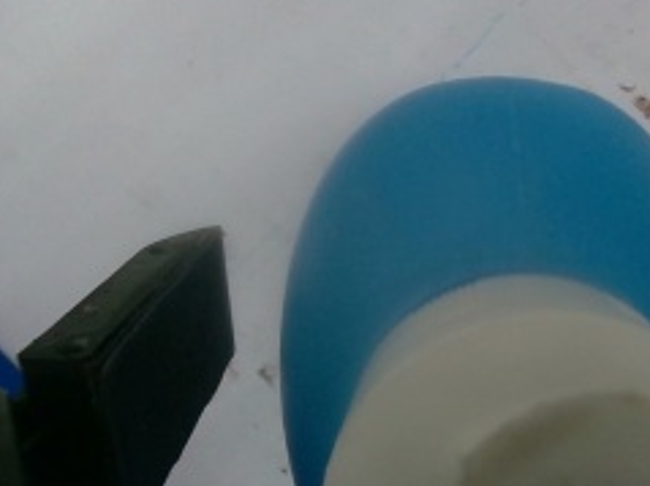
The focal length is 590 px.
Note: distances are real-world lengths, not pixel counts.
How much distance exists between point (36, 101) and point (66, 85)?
1.2 centimetres

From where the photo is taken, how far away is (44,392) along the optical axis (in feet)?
0.225

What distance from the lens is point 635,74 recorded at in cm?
19.0

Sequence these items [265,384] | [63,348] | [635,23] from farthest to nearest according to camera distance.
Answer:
1. [265,384]
2. [635,23]
3. [63,348]

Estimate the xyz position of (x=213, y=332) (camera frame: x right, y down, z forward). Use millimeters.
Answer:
(-17, 14, 96)

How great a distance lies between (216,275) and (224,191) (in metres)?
0.123

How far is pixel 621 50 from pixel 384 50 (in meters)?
0.082

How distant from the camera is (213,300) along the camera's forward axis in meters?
0.096

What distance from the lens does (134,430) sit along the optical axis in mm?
74

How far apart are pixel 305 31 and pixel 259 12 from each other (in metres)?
0.017

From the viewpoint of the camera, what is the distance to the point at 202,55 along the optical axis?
209 millimetres

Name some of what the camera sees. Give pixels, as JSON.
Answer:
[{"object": "bottle", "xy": [496, 221]}]

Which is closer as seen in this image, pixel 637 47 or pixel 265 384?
pixel 637 47

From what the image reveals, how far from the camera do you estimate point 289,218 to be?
215 mm

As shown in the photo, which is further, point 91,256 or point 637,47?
point 91,256

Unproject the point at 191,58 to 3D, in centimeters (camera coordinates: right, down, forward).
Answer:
(-4.5, -6.4, 21.0)

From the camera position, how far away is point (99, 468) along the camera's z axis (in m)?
0.070

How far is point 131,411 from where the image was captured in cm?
7.3
